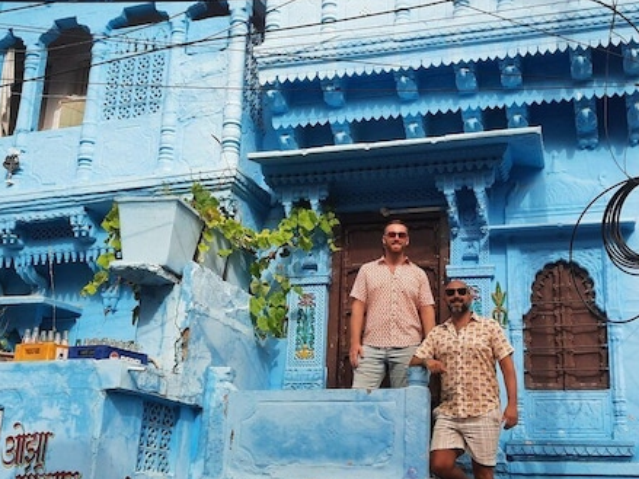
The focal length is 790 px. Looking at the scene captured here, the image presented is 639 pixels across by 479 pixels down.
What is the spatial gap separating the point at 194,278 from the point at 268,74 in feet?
8.43

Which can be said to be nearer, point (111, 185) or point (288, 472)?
point (288, 472)

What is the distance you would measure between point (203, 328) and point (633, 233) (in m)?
3.94

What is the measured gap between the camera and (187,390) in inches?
249

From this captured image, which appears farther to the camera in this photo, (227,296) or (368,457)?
(227,296)

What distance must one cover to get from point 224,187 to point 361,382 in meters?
2.67

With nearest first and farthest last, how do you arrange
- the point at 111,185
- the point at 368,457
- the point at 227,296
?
1. the point at 368,457
2. the point at 227,296
3. the point at 111,185

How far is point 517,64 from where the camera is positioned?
24.0ft

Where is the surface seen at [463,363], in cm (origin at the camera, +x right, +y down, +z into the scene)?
(104, 89, 564)

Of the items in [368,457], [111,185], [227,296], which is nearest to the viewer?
[368,457]

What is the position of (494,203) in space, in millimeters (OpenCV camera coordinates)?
(1702, -354, 7655)

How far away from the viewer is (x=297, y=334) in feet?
26.0

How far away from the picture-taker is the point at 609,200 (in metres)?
7.10

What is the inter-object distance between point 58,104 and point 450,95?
4.96 meters

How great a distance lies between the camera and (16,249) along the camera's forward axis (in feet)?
29.5

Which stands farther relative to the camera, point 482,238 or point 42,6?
point 42,6

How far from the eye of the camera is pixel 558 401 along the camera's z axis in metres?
6.93

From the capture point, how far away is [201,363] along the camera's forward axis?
6.56 meters

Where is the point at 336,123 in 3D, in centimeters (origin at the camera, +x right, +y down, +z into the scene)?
(18, -116, 797)

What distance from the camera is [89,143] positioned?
8915 millimetres

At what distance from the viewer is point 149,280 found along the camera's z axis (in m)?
6.39

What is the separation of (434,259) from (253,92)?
2.65 m

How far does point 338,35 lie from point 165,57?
2.08 metres
